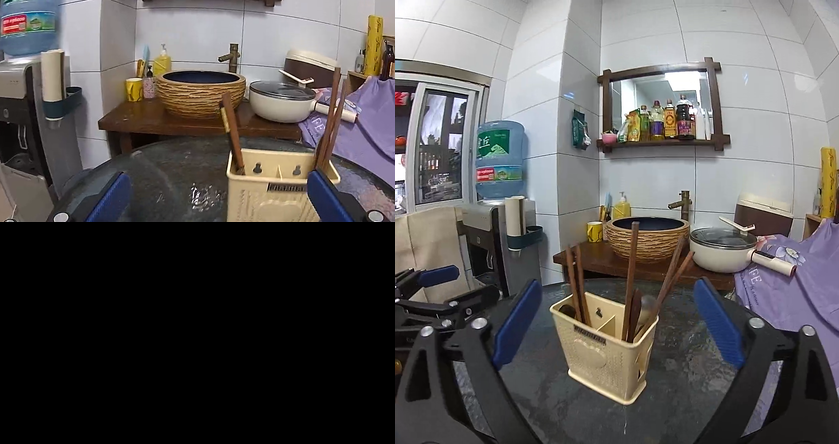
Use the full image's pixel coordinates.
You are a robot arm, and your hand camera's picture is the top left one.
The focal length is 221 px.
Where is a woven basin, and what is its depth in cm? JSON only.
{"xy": [200, 95], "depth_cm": 78.4}
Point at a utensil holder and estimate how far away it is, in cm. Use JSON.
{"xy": [268, 212], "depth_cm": 25.4}
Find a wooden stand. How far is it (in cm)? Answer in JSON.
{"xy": [198, 123], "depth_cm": 81.1}
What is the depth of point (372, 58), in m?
1.005
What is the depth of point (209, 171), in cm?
52.0
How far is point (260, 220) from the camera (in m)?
0.262
